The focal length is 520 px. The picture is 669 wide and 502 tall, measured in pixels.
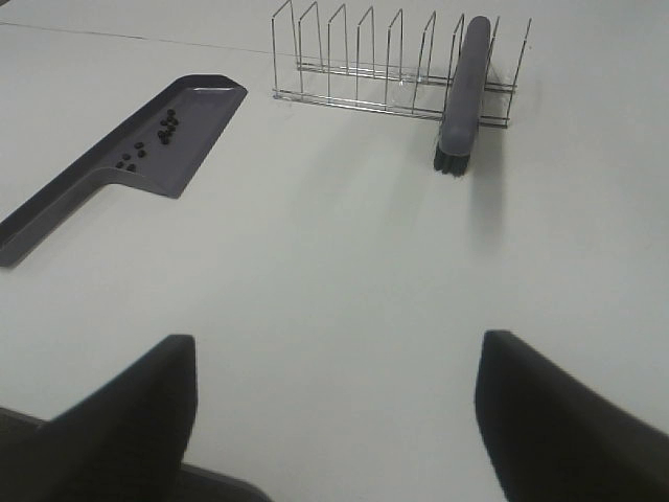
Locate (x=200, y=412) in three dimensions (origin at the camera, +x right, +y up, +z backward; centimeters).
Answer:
(-9.8, -13.1, -38.3)

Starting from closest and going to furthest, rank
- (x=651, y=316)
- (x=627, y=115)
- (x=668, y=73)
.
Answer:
1. (x=651, y=316)
2. (x=627, y=115)
3. (x=668, y=73)

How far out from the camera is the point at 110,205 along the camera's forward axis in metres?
0.55

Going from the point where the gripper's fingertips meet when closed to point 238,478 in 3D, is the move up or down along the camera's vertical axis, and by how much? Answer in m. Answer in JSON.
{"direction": "down", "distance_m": 0.132}

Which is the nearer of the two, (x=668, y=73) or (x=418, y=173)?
(x=418, y=173)

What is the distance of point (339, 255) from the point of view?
48.5 cm

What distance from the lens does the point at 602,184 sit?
542mm

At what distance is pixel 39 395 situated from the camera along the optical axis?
39.6 cm

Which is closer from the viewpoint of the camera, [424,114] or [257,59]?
[424,114]

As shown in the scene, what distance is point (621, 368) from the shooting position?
397 mm

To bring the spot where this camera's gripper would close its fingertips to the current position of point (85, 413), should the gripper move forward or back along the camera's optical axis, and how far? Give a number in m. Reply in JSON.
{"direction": "back", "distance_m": 0.038}

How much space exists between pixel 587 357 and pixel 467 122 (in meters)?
0.20

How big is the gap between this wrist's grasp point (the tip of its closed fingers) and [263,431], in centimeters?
27.9

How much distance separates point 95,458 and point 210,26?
33.84 inches

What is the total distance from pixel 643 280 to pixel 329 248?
273 mm

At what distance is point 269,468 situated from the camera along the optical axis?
35.4cm

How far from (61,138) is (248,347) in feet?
1.27

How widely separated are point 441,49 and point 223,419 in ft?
1.98

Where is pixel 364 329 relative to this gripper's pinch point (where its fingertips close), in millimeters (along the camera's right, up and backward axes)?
(24, -48, -307)

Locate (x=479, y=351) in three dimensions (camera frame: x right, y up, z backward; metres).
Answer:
(0.113, -0.093, -0.410)

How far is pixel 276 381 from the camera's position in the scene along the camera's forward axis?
398 mm

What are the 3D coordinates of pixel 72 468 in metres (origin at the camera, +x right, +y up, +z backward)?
(-0.034, -0.030, -0.068)

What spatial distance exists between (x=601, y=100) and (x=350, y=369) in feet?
1.59

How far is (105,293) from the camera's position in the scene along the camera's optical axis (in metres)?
0.46

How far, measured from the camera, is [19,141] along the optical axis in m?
0.62

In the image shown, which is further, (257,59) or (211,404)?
(257,59)

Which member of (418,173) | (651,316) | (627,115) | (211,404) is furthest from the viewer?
(627,115)
